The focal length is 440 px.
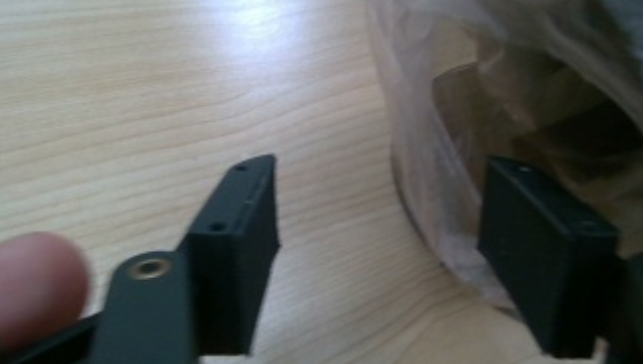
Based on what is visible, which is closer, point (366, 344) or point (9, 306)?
point (9, 306)

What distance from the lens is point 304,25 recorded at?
0.230 meters

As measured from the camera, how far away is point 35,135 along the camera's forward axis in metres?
0.177

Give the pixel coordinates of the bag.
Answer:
(557, 51)

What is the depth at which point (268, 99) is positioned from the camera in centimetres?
19.6

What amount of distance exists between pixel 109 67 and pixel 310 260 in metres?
0.132

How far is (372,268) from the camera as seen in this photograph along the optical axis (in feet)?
0.503

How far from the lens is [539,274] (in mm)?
77

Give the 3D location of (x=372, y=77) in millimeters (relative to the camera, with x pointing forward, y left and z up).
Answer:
(210, -25, 51)

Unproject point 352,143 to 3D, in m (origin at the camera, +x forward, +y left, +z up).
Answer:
(0.185, -0.014, 0.016)

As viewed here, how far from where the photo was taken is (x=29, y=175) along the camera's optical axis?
166 millimetres

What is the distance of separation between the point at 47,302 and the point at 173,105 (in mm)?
130

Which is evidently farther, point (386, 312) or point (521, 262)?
point (386, 312)

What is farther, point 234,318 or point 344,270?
point 344,270

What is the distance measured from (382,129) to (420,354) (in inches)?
3.68

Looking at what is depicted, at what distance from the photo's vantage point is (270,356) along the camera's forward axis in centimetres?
13.5

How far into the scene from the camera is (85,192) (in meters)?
0.164
